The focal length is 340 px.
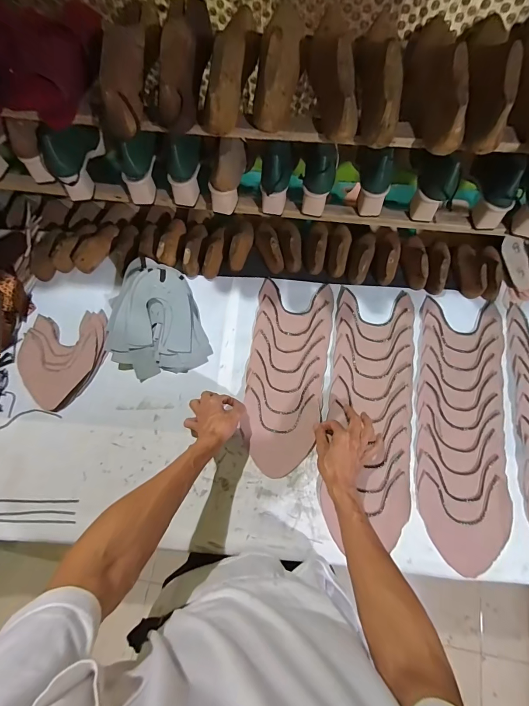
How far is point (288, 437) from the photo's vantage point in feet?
2.258

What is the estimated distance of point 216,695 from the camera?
0.788 feet

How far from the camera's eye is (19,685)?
220 millimetres

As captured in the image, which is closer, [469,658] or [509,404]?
[509,404]

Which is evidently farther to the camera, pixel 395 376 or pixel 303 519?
pixel 395 376

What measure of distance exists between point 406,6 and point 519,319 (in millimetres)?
661

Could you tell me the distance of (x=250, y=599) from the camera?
397 millimetres

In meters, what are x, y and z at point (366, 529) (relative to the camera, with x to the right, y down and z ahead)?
(0.144, 0.249, 0.477)

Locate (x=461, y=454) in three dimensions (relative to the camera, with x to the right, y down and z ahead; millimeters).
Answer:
(386, 199, 663)

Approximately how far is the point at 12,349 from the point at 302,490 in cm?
70.6

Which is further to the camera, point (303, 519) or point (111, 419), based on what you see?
point (111, 419)

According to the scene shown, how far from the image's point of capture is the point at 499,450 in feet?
2.176

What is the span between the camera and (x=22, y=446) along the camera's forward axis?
2.308ft

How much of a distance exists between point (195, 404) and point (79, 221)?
62.2 cm

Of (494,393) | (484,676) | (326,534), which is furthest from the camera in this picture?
(484,676)

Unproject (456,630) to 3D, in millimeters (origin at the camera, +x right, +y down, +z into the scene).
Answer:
(683, 990, 1204)

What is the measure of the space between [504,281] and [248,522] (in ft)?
2.483

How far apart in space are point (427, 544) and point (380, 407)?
259 millimetres

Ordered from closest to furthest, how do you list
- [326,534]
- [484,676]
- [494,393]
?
[326,534] → [494,393] → [484,676]

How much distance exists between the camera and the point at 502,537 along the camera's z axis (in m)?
0.618

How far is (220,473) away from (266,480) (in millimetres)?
90

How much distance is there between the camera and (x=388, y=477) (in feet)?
2.153

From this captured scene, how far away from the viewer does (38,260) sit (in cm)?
79.5
